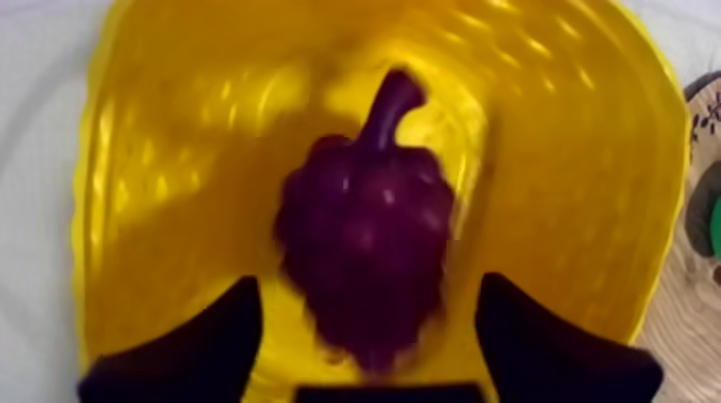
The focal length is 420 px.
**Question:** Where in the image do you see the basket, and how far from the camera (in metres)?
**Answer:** (161, 161), 0.151 metres

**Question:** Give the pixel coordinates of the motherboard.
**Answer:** This photo doesn't show any motherboard.

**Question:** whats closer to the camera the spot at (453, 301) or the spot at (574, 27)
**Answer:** The spot at (574, 27)

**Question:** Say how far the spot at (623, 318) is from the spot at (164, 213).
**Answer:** Around 0.184 metres

